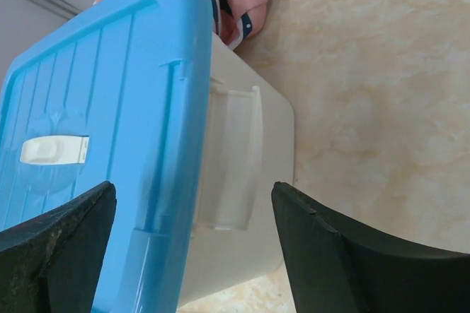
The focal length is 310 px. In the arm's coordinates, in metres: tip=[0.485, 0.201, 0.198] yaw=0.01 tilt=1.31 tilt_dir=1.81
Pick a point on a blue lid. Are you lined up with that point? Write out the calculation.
Blue lid: pixel (107, 83)
Where the gripper would land if it went straight down: (237, 197)
Offset right in the image ≈ -0.073 m
Offset up in the image ≈ 0.082 m
Image right, in the arm's axes = (cos(yaw), sin(yaw)) = (cos(0.01), sin(0.01)) = (1.000, 0.010)
Image up, in the arm's axes = (-sin(yaw), cos(yaw)) = (-0.010, 1.000)
Move = offset right · image right + offset up · image up = -0.073 · (1.000, 0.010) + 0.082 · (-0.010, 1.000) = (-0.074, 0.081) m
New position = tip + move = (0.485, 0.201) + (-0.074, 0.081) = (0.411, 0.282) m
Distance to move = √((-0.074)² + 0.081²) = 0.110 m
Lined up (within 0.02 m)? 0.110 ≥ 0.02, so no
